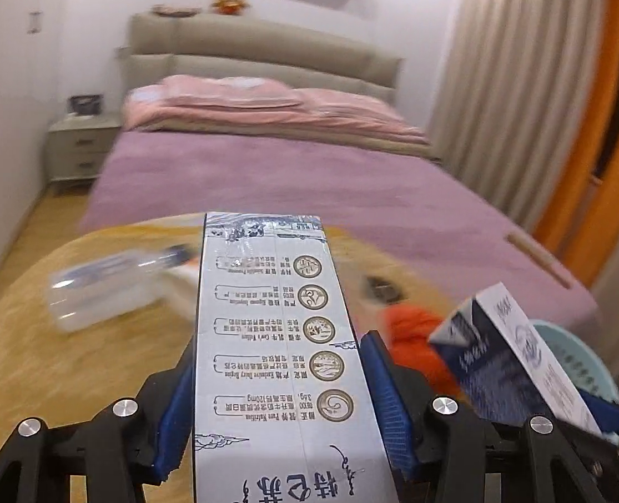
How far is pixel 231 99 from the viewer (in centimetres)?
150.4

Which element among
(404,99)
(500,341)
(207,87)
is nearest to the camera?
(500,341)

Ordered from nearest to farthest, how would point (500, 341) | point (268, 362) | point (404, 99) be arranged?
point (268, 362) → point (500, 341) → point (404, 99)

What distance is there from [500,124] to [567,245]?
0.927 meters

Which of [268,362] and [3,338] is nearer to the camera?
[268,362]

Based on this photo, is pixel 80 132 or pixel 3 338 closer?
pixel 3 338

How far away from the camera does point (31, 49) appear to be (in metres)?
1.096

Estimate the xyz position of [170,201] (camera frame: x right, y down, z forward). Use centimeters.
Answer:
(-37.8, -13.8, 87.7)

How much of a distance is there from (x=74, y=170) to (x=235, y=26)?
1.319 meters

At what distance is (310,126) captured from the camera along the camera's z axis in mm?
1655

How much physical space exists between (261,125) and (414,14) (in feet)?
5.883

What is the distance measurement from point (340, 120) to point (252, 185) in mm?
874

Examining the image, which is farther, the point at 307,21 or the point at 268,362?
the point at 307,21

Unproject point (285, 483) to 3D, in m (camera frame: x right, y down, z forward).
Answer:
(-0.005, 0.060, 0.074)

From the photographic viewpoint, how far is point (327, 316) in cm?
11.7

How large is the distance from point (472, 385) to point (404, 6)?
2858mm

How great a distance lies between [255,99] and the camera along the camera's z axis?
155.8cm

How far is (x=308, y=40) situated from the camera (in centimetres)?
194.1

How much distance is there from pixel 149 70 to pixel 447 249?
72.54 inches

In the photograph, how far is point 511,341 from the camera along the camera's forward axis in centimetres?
15.4

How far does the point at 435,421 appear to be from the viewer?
2.96 inches

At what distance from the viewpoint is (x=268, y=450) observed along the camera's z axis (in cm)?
8.0

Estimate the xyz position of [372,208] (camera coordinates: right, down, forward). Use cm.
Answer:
(21.3, -14.4, 113.2)
